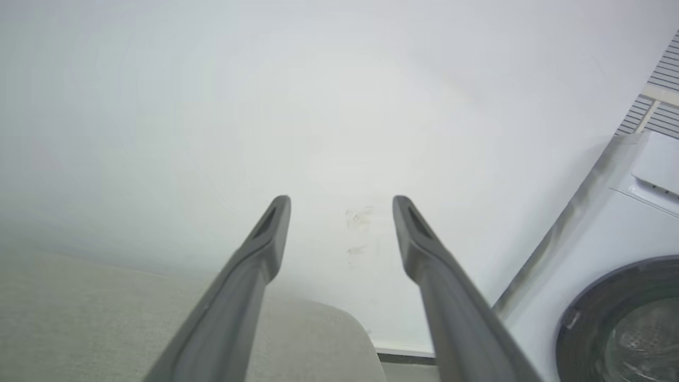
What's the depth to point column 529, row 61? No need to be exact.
Approx. 0.50 meters.
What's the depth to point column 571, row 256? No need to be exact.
Approx. 0.54 meters.
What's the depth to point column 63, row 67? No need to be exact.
Approx. 0.42 meters.
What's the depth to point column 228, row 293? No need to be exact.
Approx. 0.07 meters.
